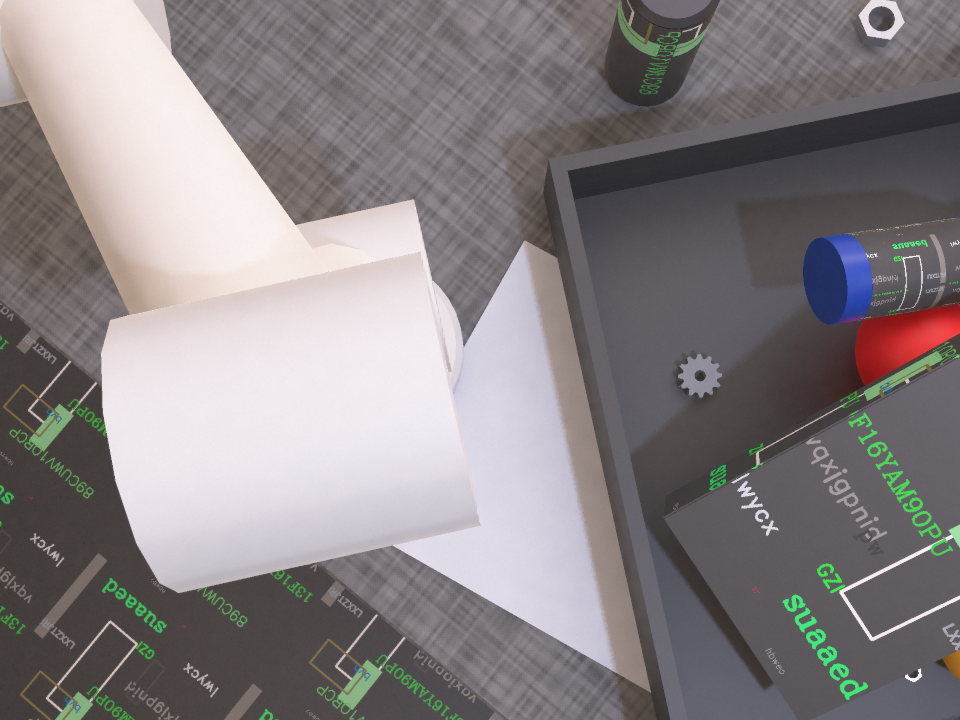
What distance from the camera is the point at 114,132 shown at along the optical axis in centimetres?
45.0

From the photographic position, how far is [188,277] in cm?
37.8

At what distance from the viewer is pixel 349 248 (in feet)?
1.782

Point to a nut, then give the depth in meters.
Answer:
(883, 11), 0.781 meters

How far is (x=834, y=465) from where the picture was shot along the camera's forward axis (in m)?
0.645

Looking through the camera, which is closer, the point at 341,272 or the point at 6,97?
the point at 341,272

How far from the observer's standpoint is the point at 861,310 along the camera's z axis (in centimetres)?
65.7

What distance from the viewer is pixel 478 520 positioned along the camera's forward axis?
356 millimetres

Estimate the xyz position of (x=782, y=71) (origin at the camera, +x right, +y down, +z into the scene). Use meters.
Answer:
(0.196, -0.187, 0.784)

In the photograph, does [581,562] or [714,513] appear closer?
[714,513]

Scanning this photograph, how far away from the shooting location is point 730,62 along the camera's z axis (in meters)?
0.785

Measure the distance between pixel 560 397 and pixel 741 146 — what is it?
18.8cm

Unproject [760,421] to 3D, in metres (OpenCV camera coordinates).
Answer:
(0.174, 0.038, 0.751)

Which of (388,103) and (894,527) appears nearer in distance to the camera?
(894,527)

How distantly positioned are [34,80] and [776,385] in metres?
0.464

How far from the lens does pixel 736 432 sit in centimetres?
75.0

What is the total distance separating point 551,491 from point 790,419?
0.155 metres

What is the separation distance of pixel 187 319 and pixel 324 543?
0.075m
